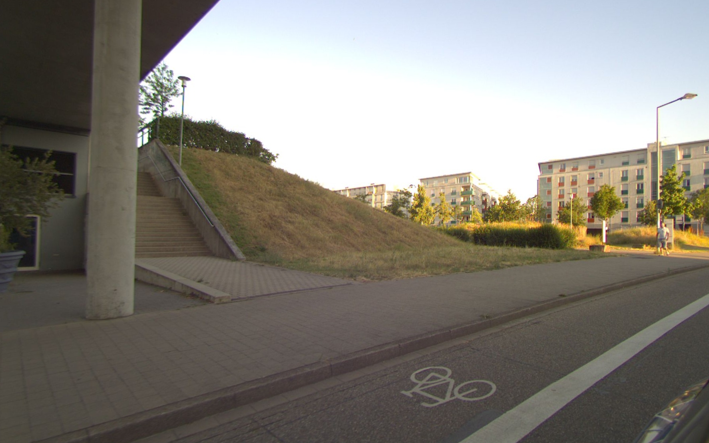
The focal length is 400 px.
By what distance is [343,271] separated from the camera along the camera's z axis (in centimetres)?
1051

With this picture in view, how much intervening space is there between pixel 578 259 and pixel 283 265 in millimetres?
12120

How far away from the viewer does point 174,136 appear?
2154 centimetres

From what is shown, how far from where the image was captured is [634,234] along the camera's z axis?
40725 millimetres

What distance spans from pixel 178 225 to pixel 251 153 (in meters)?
10.5

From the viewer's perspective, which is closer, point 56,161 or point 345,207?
point 56,161

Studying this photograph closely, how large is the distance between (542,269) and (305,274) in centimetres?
740

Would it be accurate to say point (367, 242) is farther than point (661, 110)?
No

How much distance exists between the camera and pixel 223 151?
77.5ft

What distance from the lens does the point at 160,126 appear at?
2119 cm

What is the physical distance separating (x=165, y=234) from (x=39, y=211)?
6.63m

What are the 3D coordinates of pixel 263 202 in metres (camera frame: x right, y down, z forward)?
(-4.31, -0.86, 18.75)

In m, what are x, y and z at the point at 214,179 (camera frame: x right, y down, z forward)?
(-6.72, -1.94, 18.87)

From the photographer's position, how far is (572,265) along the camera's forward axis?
1370 centimetres

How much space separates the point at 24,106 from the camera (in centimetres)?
1423

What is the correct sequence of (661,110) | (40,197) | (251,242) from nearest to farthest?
1. (40,197)
2. (251,242)
3. (661,110)

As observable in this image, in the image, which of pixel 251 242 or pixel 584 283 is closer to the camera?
pixel 584 283

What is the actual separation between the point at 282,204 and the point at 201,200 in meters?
4.56

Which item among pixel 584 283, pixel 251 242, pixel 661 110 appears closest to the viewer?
pixel 584 283

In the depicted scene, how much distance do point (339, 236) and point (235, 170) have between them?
7.38 metres

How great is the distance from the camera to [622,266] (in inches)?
548

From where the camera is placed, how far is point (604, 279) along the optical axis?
10390 mm

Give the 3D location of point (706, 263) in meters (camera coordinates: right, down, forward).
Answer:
(14.24, 1.64, 16.24)
